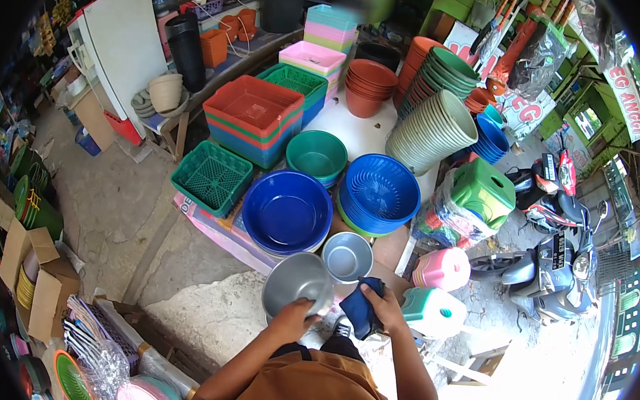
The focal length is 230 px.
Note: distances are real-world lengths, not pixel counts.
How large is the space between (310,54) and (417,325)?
1588 mm

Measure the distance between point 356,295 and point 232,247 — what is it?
0.735 meters

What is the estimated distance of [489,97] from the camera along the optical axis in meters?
1.280

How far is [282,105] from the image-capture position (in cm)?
98.3

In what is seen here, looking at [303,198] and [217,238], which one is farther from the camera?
[217,238]

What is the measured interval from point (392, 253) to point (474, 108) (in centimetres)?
96.6

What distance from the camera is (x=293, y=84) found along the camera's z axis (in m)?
1.161

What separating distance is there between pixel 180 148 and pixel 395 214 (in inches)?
56.37

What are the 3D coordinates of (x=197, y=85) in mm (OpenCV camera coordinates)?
(-828, -784, 1234)

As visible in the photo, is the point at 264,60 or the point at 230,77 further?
the point at 264,60

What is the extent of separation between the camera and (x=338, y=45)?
115.5cm

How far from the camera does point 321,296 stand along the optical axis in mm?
477

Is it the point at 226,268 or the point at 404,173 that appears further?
the point at 226,268

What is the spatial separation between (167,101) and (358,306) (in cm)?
140.5

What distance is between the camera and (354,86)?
1157 mm

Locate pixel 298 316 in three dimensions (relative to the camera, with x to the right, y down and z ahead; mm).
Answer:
(-44, 235, 415)

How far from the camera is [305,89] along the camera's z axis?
115.9 cm

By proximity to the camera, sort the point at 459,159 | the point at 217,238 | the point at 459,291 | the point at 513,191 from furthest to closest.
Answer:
the point at 459,291 → the point at 459,159 → the point at 217,238 → the point at 513,191

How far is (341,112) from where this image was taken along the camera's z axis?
138.7 cm

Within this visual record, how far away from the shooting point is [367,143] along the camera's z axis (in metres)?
1.356

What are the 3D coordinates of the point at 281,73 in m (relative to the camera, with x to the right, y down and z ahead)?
(-0.220, -0.723, 1.134)

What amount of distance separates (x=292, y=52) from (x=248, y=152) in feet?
2.616

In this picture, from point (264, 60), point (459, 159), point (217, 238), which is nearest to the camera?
point (217, 238)
